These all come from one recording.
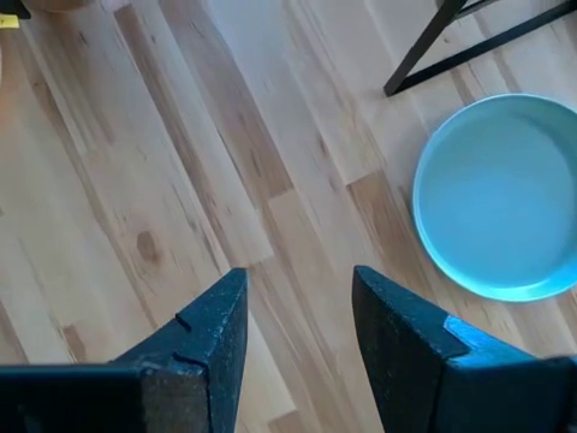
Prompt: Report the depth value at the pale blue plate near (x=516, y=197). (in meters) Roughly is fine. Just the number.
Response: 0.38

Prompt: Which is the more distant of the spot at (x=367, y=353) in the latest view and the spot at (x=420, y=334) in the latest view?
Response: spot at (x=367, y=353) in the latest view

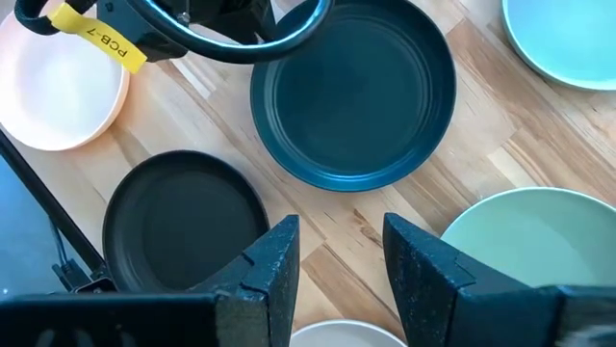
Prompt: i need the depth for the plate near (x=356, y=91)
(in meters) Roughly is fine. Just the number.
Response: 0.32

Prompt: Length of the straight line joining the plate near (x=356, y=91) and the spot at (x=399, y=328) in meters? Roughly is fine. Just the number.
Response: 0.25

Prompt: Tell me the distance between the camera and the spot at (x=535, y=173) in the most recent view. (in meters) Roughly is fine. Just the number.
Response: 0.30

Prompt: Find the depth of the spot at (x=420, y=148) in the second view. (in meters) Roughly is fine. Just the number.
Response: 0.30

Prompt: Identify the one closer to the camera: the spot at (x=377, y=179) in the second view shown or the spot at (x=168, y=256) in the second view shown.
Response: spot at (x=377, y=179) in the second view shown

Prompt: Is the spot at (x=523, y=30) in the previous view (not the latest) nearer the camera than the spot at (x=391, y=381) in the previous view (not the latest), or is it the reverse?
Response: spot at (x=391, y=381) in the previous view (not the latest)

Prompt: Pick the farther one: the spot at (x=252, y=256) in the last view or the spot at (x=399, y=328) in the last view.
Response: spot at (x=399, y=328) in the last view

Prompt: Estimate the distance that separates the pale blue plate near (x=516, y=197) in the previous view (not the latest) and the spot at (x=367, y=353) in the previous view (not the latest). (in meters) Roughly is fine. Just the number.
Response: 0.35

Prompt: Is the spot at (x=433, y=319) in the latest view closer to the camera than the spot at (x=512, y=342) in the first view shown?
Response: Yes.

